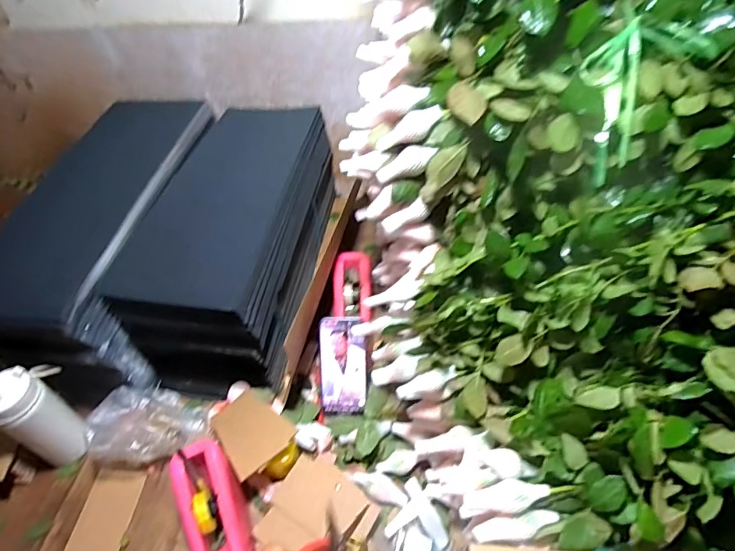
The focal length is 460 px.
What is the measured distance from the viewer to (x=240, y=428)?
2.411 ft

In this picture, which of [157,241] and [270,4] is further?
[270,4]

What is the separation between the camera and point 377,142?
592 millimetres

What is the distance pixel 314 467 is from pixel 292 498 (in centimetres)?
5.2

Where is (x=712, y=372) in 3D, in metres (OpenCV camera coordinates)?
(0.346, 0.097, 0.487)

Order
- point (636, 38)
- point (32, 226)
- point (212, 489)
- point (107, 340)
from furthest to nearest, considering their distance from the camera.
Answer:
point (32, 226), point (107, 340), point (212, 489), point (636, 38)

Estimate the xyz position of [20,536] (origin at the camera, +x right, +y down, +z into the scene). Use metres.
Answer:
(-0.522, 0.391, 0.679)

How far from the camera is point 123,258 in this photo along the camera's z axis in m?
0.698

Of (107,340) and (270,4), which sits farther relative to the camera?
(270,4)

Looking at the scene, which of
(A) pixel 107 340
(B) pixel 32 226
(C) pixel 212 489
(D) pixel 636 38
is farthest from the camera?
(B) pixel 32 226

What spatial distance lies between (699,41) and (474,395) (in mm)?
495

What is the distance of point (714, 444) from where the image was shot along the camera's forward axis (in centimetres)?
48.0

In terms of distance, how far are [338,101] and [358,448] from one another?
0.698 m

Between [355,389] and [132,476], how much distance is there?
1.219ft

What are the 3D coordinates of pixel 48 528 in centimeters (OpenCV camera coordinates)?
(-47.9, 37.7, 67.8)

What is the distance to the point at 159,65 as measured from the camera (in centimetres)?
95.9

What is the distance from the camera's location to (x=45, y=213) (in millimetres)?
787

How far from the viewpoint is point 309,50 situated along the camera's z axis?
0.887 meters

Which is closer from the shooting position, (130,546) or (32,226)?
(130,546)

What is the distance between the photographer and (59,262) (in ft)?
2.655

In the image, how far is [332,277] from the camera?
855 millimetres

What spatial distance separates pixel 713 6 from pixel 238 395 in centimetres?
84.3

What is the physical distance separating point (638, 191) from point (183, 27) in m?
0.859
